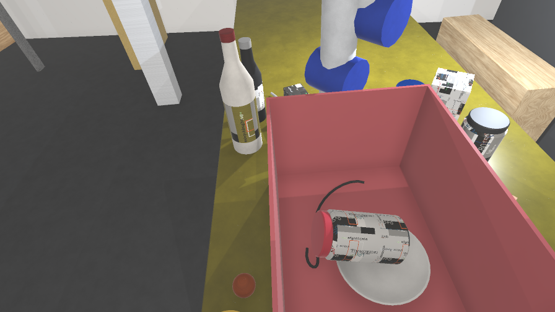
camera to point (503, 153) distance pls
27.5 inches.

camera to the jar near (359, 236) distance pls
18.1 inches.

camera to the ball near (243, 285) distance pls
19.2 inches.

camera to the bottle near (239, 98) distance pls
24.9 inches.

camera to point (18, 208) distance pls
59.8 inches.

